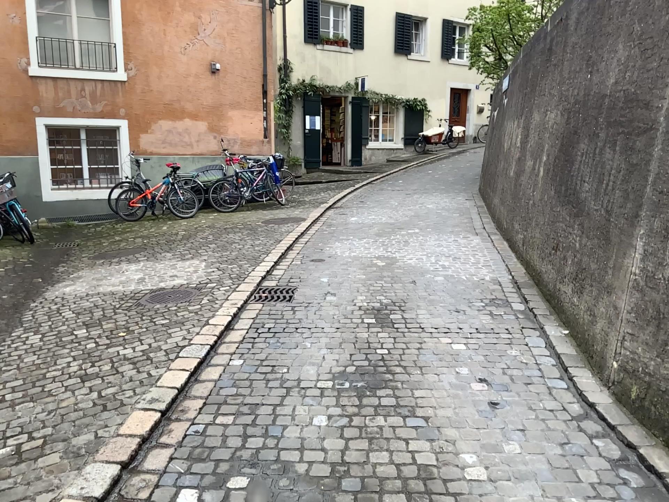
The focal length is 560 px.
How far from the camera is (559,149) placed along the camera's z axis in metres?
4.79

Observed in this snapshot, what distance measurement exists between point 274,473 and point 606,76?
10.8 ft

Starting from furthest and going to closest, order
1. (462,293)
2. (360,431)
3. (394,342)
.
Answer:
(462,293), (394,342), (360,431)

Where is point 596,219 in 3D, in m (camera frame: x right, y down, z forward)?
(1.72, -0.20, 3.59)

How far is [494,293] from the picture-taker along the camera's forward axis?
15.9ft

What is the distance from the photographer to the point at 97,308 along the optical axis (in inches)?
190

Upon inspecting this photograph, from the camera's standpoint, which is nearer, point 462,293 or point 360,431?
point 360,431

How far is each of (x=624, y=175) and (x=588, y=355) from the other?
3.63 feet

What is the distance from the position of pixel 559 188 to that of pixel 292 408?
300 centimetres

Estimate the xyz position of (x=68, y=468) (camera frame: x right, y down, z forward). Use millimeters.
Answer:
(-1130, 938, 2408)

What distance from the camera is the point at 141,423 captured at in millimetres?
2756

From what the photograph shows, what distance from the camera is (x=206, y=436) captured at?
8.89ft

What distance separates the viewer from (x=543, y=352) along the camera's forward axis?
3564mm

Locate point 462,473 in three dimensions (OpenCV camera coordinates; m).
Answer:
(0.58, 0.96, 2.40)

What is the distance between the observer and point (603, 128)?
367 centimetres

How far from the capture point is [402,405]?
9.71ft

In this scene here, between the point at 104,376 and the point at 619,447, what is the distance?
111 inches

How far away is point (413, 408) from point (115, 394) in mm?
1637

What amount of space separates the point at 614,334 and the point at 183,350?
2.63 metres

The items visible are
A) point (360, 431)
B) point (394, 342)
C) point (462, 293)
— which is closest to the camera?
point (360, 431)

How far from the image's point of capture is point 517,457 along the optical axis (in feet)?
8.20
